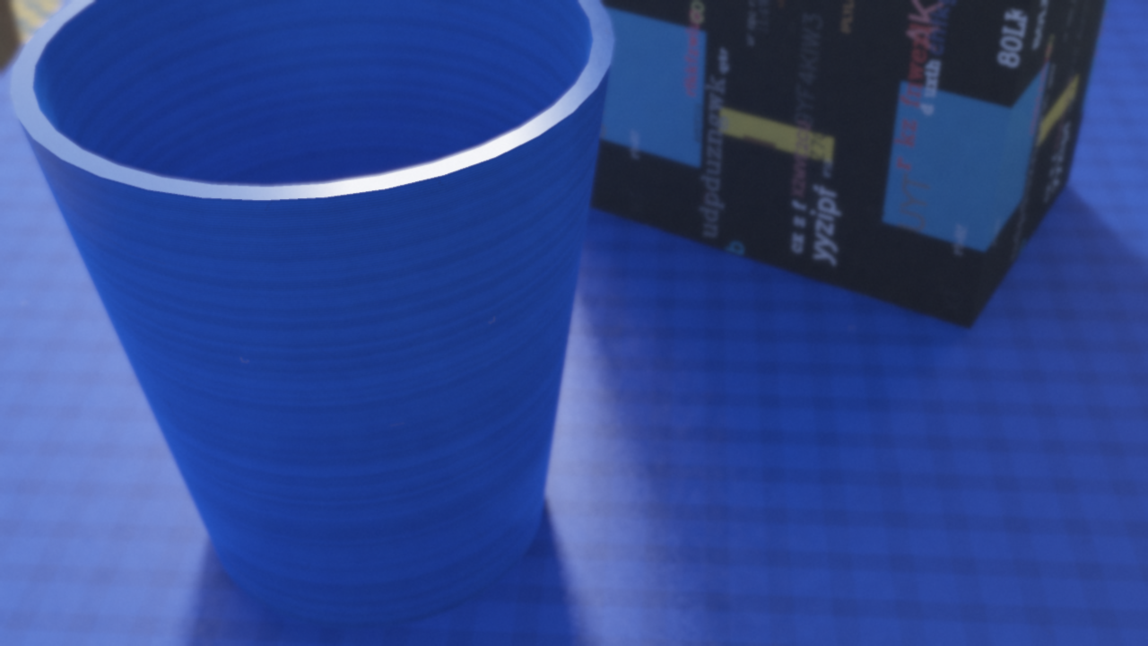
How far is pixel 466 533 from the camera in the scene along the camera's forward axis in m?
0.223

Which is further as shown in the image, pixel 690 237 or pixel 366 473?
pixel 690 237

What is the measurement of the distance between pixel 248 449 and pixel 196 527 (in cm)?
5.5

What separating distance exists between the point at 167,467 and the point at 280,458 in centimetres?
6.9

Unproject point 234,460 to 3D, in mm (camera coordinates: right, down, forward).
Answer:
(-48, 20, 206)

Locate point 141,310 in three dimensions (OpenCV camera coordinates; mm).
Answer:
(-57, -2, 191)

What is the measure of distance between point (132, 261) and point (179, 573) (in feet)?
0.255

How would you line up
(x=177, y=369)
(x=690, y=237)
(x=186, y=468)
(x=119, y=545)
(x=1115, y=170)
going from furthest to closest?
1. (x=1115, y=170)
2. (x=690, y=237)
3. (x=119, y=545)
4. (x=186, y=468)
5. (x=177, y=369)

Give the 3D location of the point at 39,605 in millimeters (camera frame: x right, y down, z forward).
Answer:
(-87, 46, 237)

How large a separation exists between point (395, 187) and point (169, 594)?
0.102 metres

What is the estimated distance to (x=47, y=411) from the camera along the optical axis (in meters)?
0.276

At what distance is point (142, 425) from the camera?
27.2cm

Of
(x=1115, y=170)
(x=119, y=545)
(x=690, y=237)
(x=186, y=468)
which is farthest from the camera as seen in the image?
(x=1115, y=170)

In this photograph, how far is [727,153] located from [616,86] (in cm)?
2.8

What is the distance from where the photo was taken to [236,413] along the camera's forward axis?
0.198 m

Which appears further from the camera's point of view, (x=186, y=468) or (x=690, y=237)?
(x=690, y=237)

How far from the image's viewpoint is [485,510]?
223 millimetres

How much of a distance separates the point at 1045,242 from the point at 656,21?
0.100 m

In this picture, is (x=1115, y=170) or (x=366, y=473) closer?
(x=366, y=473)

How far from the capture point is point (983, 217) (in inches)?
10.85

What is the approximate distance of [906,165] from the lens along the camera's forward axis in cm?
27.9

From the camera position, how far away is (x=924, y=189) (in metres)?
0.279

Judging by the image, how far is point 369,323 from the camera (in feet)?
0.606
